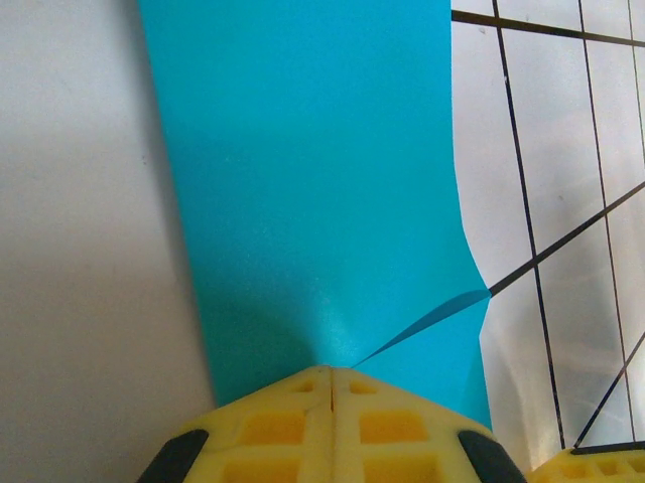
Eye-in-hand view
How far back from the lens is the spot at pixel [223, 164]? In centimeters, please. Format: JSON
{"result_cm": 8.3}
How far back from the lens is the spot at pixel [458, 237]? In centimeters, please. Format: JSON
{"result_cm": 13.5}
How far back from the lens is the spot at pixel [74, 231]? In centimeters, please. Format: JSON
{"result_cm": 6.6}
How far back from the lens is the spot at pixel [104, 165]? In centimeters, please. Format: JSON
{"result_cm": 6.9}
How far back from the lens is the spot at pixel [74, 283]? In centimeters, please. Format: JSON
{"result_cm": 6.6}
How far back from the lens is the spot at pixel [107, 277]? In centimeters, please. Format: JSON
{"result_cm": 6.9}
